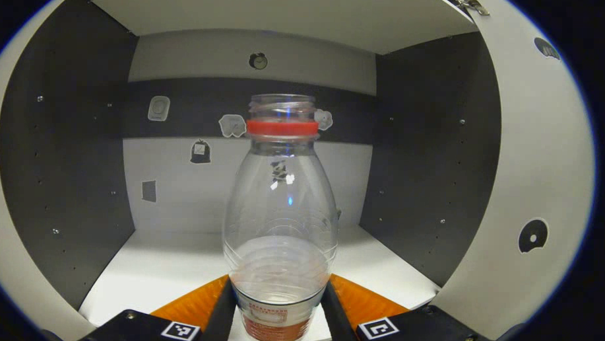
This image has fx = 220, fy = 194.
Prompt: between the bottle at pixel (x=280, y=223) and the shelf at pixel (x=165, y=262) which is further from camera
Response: The shelf

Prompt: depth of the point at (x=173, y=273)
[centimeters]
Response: 22.2 centimeters

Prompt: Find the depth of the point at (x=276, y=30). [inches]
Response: 11.8 inches

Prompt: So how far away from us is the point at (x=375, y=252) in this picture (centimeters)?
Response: 33.8 centimeters

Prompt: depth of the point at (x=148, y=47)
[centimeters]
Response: 24.1 centimeters

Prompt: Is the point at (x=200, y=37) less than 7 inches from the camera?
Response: No

